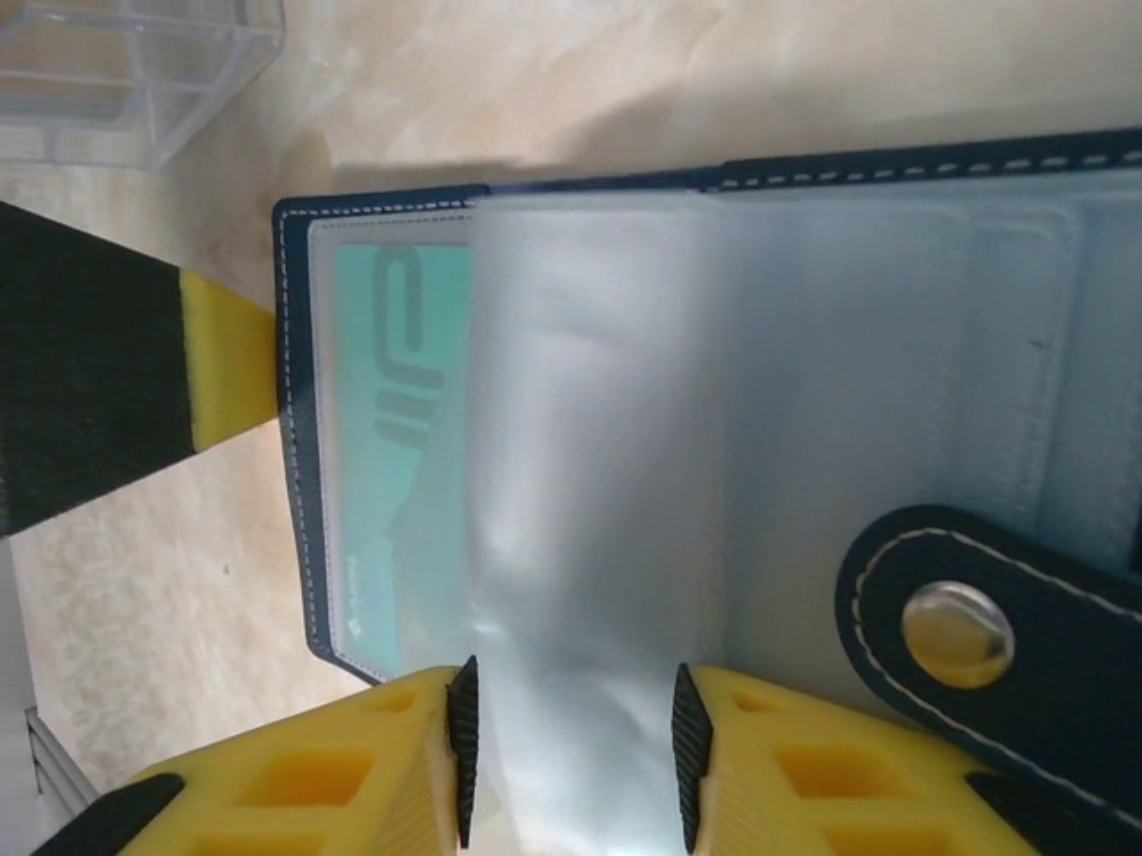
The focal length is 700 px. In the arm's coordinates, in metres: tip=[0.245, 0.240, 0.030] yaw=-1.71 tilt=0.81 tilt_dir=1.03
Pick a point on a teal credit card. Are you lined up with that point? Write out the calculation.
Teal credit card: at (398, 596)
Going straight down, the gripper lands at: (645, 662)
Gap right in the image ≈ -0.061 m
Gap up in the image ≈ -0.005 m (measured in the arm's xy plane; from this camera angle, the point appears above the landing spot)
Image right, in the arm's axes = (cos(yaw), sin(yaw)) = (cos(-1.71), sin(-1.71)) = (-0.139, -0.990)
Image up, in the arm's axes = (-sin(yaw), cos(yaw)) = (0.990, -0.139)
Move = gap right × image right + gap up × image up = -0.061 × (-0.139, -0.990) + (-0.005) × (0.990, -0.139) = (0.004, 0.061) m
Target = tip + move = (0.245, 0.240) + (0.004, 0.061) = (0.249, 0.301) m
Distance to move = √(0.004² + 0.061²) = 0.061 m
Lined up (within 0.02 m)? 0.061 ≥ 0.02, so no
